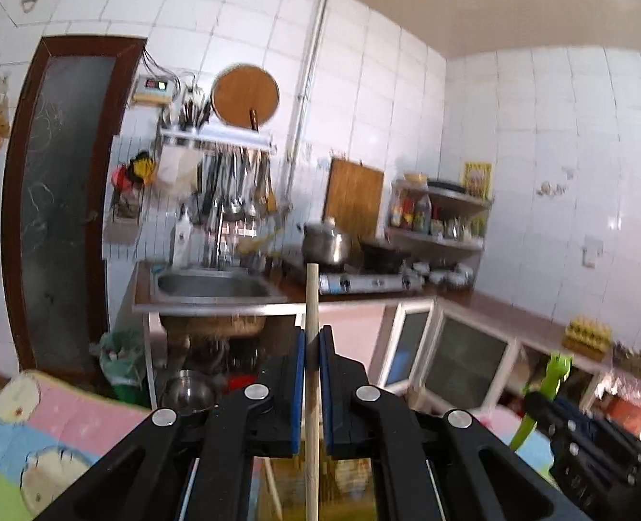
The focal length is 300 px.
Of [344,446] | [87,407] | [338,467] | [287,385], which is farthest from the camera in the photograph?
[87,407]

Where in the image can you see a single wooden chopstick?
[311, 321]

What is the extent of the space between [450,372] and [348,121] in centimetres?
164.2

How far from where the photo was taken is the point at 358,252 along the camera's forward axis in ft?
5.71

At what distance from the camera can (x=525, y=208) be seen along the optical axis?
1654 millimetres

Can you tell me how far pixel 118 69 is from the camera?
95.8 cm

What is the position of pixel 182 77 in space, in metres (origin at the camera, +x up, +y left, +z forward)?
(0.901, 0.668, 1.140)

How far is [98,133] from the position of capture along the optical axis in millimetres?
1011

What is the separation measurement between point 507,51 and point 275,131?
6.703 ft

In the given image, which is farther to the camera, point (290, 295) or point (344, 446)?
point (290, 295)

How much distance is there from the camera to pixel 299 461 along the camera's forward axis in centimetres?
26.4

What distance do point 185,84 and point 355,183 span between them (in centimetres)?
116.9

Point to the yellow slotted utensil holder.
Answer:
[343, 518]

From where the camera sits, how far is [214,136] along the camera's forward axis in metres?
1.27

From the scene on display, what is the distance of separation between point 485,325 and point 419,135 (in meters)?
1.51

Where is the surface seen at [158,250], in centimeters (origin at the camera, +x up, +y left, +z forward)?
(5.2, 79.5, 130.9)

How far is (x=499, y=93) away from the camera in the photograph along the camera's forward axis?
1734mm

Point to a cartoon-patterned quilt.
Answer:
(47, 437)

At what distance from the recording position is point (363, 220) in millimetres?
1922

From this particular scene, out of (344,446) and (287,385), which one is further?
(287,385)
